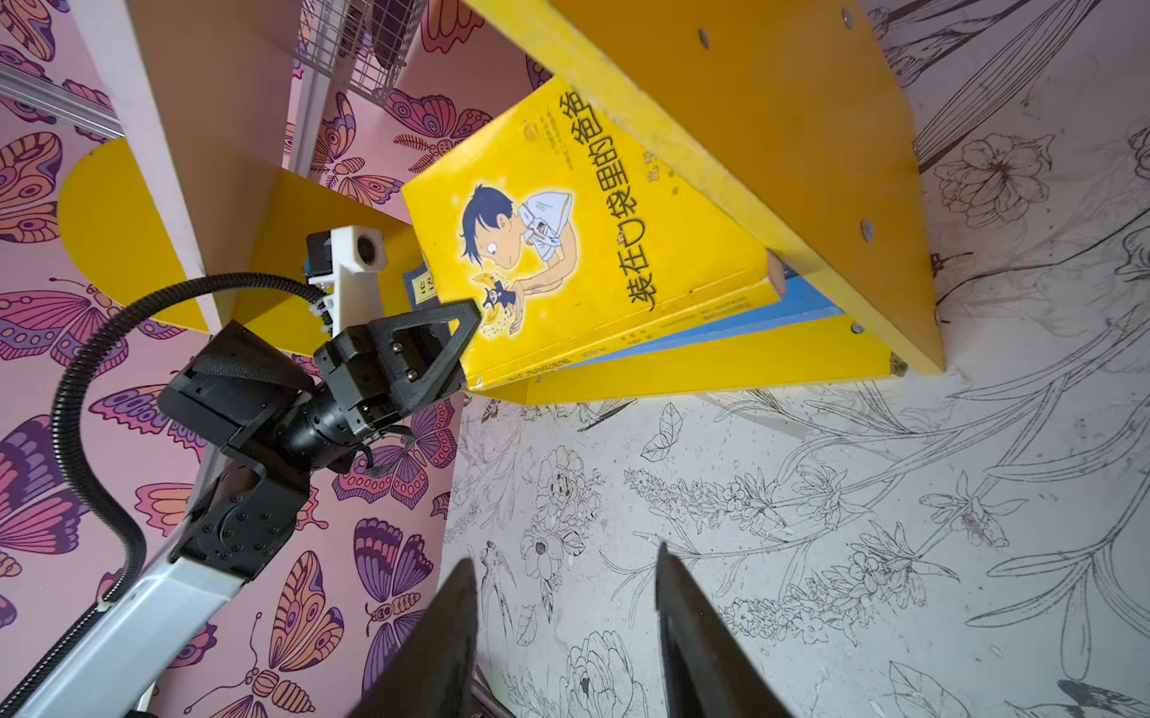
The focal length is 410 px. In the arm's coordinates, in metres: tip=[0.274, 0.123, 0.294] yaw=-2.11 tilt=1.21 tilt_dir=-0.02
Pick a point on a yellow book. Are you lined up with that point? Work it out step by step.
Yellow book: pixel (565, 230)
Where the gripper would land if lowered straight down: (928, 575)
Gap right in the picture ≈ -0.049 m
Gap up in the picture ≈ 0.160 m
Picture right, in the arm's axes = (cos(yaw), sin(yaw)) = (cos(-2.11), sin(-2.11)) = (-0.513, -0.858)
Picture up, in the arm's axes = (-sin(yaw), cos(yaw)) = (0.858, -0.513)
Move = gap right × picture right + gap up × picture up = -0.049 × (-0.513, -0.858) + 0.160 × (0.858, -0.513) = (0.162, -0.040) m
New position = tip + move = (0.274, 0.123) + (0.162, -0.040) = (0.436, 0.083) m
Length of the move = √(0.162² + (-0.040)²) = 0.167 m
Lined up (within 0.02 m)? 0.167 ≥ 0.02, so no
